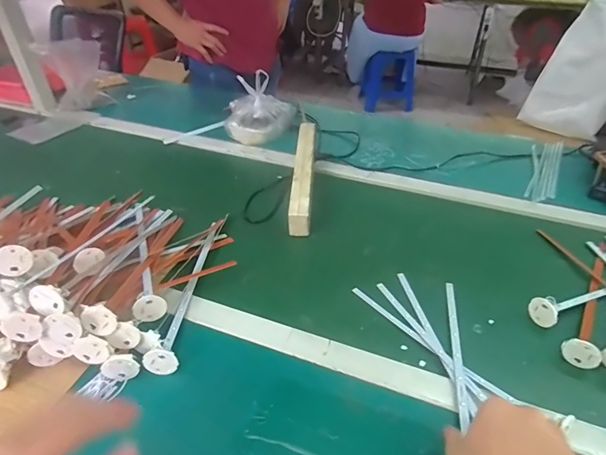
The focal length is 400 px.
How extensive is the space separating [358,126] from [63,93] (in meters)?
0.829

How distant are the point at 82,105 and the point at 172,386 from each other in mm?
981

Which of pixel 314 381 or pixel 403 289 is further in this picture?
pixel 403 289

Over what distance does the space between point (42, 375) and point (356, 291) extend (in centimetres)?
41.0

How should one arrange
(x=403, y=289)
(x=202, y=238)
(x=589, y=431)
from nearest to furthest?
(x=589, y=431)
(x=403, y=289)
(x=202, y=238)

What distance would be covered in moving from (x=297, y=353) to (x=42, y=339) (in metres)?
0.288

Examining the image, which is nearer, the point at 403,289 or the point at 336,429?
the point at 336,429

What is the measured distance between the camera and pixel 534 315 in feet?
1.770

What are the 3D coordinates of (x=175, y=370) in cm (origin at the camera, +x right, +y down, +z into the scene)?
(-15.0, 17.0, 47.3)

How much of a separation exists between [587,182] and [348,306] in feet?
2.037

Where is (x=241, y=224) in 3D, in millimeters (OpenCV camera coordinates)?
(-110, -5, 715)

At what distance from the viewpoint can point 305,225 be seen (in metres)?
0.675

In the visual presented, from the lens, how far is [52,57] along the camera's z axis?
1.066 metres

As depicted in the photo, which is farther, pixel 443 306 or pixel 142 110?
pixel 142 110

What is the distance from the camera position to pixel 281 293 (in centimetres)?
58.4

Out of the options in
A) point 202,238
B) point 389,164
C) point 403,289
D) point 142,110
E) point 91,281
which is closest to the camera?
point 91,281

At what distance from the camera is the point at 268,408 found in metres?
0.439

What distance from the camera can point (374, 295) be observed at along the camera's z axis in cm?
58.0

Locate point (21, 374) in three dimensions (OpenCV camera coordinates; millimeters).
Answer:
(-328, 172, 469)

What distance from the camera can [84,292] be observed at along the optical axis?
0.501 metres

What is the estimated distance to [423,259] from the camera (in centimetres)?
63.7

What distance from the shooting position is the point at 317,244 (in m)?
0.673

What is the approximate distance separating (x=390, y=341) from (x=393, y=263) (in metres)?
0.150
